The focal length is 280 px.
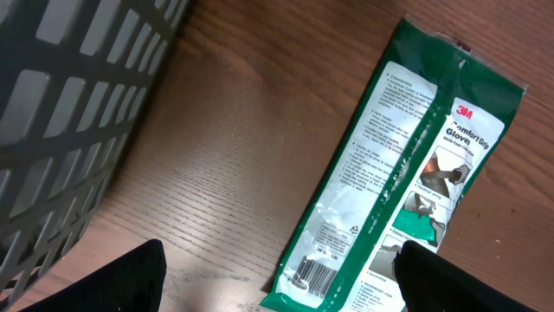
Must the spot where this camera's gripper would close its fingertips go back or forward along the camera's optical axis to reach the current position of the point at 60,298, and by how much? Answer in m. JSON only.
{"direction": "back", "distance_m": 0.037}

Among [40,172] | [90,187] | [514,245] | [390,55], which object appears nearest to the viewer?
[40,172]

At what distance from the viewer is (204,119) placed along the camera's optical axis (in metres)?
0.256

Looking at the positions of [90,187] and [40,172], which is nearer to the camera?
[40,172]

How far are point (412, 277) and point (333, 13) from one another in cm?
23.5

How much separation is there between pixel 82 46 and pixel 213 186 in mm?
176

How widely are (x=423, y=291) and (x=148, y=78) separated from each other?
204 mm

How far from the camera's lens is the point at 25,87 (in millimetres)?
86

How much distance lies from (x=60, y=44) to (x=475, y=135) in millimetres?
302

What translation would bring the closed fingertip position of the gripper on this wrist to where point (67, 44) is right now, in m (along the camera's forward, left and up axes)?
(0.000, 0.072, 0.072)

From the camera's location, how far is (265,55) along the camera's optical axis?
0.252 meters

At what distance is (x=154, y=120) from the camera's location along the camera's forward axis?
0.253 m

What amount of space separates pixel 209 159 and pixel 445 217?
22.8 cm

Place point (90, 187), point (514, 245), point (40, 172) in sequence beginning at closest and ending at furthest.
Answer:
point (40, 172), point (90, 187), point (514, 245)

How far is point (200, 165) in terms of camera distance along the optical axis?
0.859 ft

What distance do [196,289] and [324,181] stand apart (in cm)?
16.5

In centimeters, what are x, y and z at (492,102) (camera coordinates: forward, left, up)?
(25.7, -19.7, 5.0)

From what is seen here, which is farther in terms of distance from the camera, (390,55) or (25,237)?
(390,55)

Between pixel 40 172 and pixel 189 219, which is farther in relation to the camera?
pixel 189 219

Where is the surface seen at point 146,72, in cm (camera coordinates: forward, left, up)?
(18.9, 9.0, 5.7)

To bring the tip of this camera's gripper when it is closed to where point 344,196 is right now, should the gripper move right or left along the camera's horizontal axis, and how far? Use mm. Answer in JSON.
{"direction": "right", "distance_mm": 62}

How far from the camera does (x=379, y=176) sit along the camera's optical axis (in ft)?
0.858

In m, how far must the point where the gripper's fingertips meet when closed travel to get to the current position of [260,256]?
0.195

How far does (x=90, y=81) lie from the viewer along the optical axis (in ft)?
0.397

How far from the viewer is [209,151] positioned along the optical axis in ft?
0.855

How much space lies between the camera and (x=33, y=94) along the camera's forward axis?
91 mm

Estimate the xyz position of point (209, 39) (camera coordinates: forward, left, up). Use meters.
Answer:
(0.247, 0.061, 0.103)
